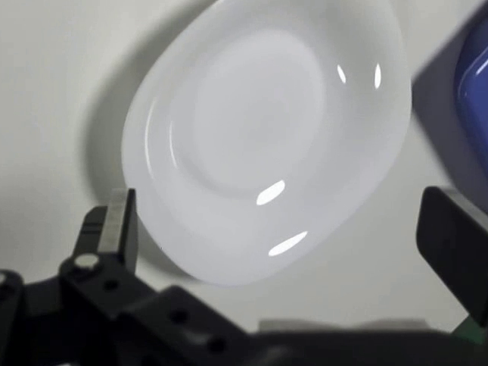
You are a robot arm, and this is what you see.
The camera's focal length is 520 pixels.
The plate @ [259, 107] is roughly 21.9 centimeters across.
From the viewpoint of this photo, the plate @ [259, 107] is 36.7 centimeters away.
